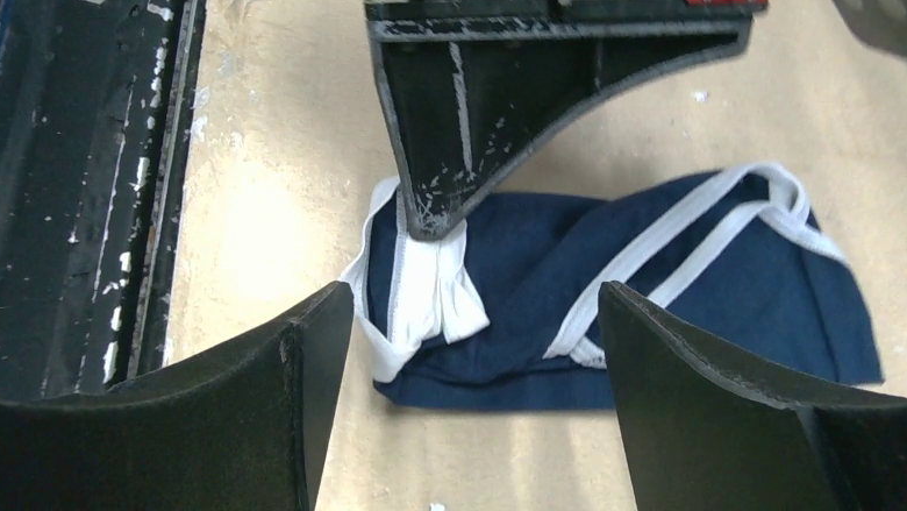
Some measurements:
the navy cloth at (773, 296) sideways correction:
Right 12.5 centimeters.
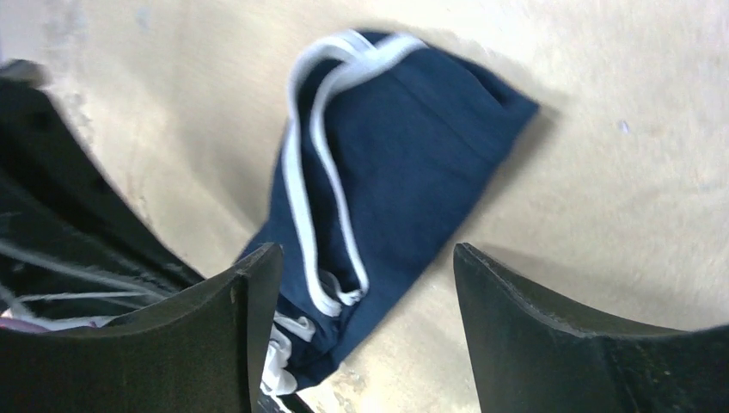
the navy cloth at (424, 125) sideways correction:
Right 2.3 centimeters.
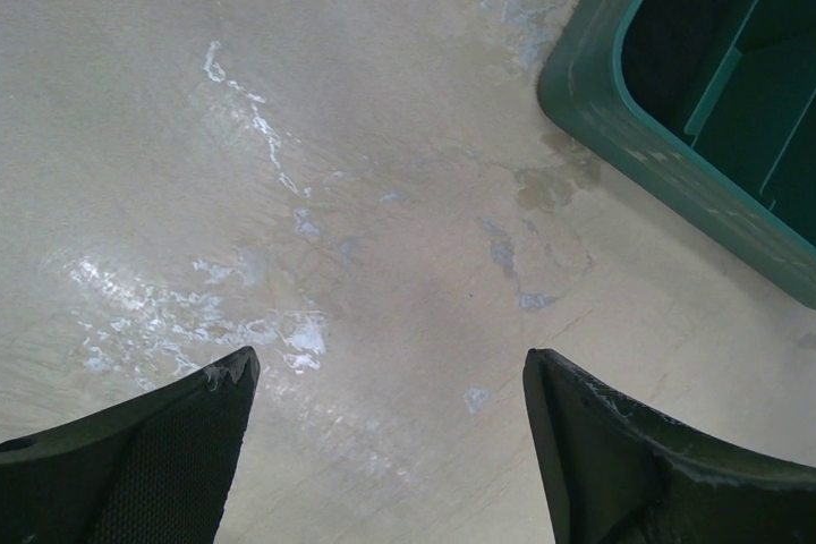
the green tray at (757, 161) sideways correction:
Right 18.6 centimeters.
